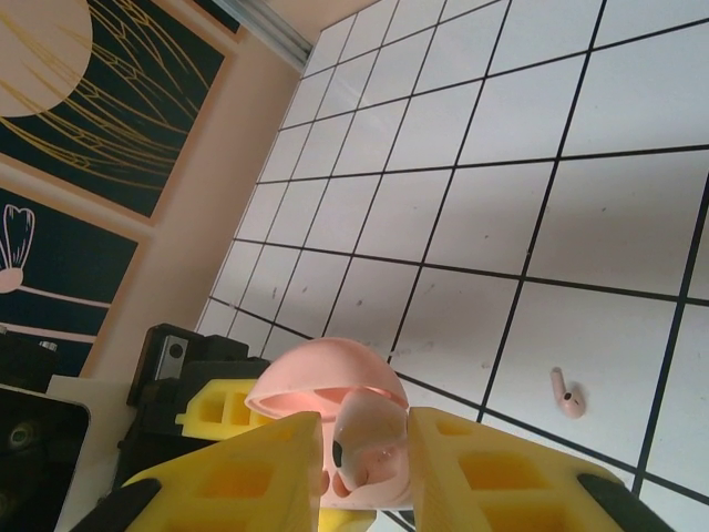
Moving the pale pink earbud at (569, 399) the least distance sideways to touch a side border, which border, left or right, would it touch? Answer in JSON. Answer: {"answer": "right"}
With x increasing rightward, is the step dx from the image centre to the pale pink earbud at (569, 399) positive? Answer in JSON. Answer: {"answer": "yes"}
